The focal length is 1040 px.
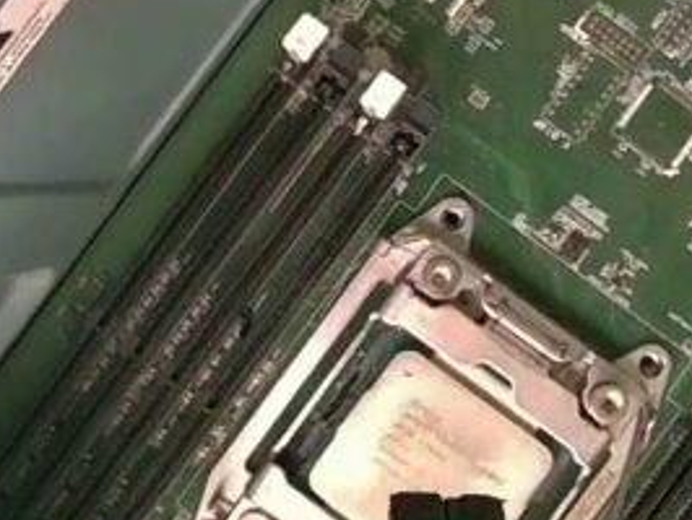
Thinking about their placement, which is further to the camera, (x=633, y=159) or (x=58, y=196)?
(x=633, y=159)

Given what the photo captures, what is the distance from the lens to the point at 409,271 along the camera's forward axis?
0.23 meters

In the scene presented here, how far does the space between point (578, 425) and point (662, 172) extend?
0.06m

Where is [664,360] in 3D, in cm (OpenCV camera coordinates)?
(7.2, 2.2, 23.5)

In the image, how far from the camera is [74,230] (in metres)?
0.22

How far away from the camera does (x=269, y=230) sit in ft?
0.77

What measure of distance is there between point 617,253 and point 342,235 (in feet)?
0.21

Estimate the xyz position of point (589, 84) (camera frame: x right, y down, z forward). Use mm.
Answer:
(56, -40, 232)

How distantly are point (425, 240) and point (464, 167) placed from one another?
1.9cm

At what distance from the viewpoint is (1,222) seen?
0.17 metres

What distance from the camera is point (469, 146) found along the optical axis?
23.4 cm

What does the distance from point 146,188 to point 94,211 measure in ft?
0.05

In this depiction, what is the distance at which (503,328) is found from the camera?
231 mm

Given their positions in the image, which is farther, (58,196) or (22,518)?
(22,518)

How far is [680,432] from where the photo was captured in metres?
0.24

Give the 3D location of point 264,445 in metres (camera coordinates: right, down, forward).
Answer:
(-0.018, 0.041, 0.238)

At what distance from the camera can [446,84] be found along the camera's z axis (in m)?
0.23

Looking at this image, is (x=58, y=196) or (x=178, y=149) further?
(x=178, y=149)

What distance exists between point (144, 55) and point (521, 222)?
3.79 inches

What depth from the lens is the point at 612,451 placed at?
236 millimetres

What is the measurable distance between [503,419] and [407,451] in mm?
22
